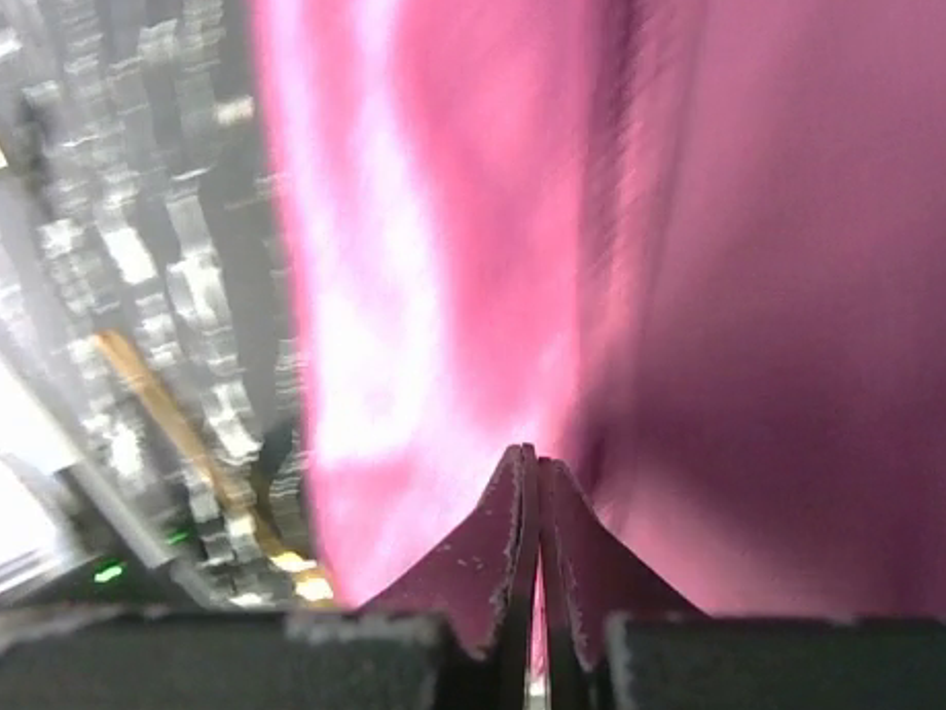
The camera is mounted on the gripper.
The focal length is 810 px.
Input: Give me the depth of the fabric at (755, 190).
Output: Around 11.2 centimeters
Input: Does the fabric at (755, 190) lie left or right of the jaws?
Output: Right
